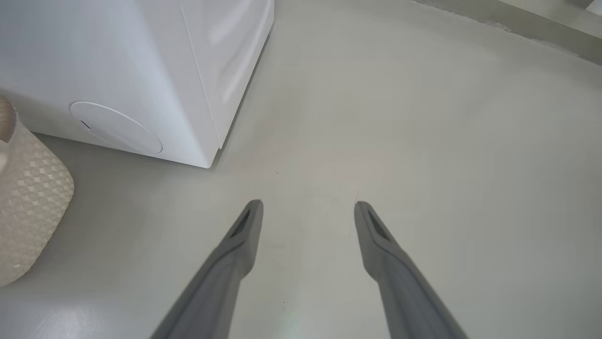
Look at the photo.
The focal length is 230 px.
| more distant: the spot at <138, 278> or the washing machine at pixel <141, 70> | the spot at <138, 278> |
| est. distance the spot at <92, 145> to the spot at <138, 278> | 233mm |
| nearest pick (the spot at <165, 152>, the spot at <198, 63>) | the spot at <198, 63> |
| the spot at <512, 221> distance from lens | 368mm |
